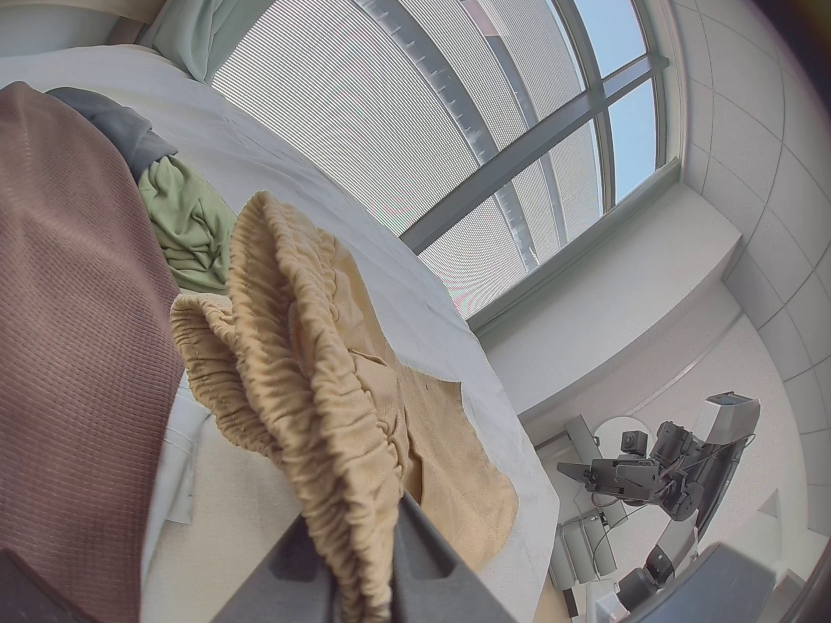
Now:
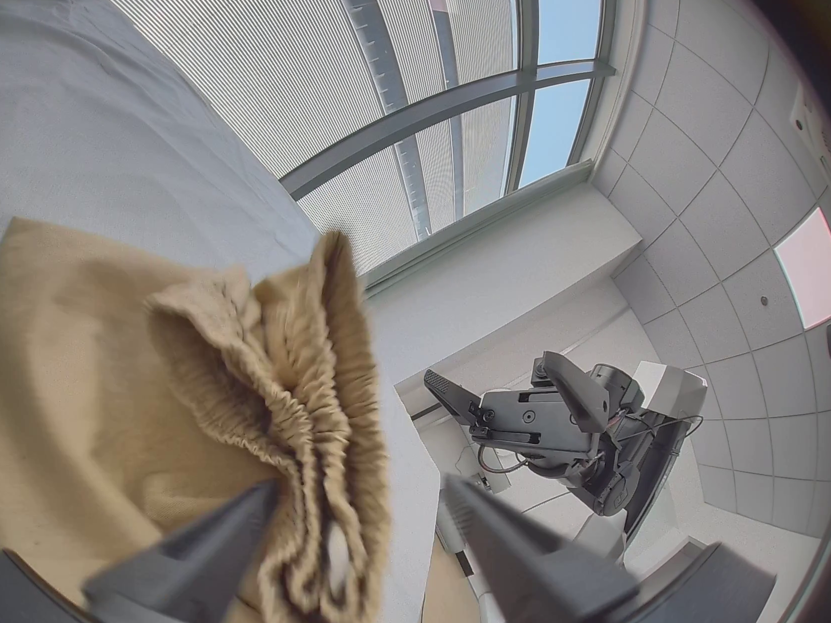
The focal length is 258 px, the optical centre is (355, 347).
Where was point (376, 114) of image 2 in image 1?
[472, 166]
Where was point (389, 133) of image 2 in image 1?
[489, 184]
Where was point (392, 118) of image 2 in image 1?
[487, 168]
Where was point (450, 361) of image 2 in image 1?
[570, 390]
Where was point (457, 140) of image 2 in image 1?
[548, 170]
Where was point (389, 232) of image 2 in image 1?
[500, 269]
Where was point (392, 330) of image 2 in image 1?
[511, 363]
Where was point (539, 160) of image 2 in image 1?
[628, 172]
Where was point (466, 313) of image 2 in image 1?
[583, 341]
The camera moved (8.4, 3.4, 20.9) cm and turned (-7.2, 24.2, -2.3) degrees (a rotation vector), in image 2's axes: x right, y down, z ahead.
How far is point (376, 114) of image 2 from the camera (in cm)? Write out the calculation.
Same point in image 1: (472, 166)
Lens distortion: too large to triangulate
Depth ≈ 104.7 cm
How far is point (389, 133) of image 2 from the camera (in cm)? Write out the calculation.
Same point in image 1: (489, 184)
Lens distortion: too large to triangulate
Depth ≈ 105.1 cm
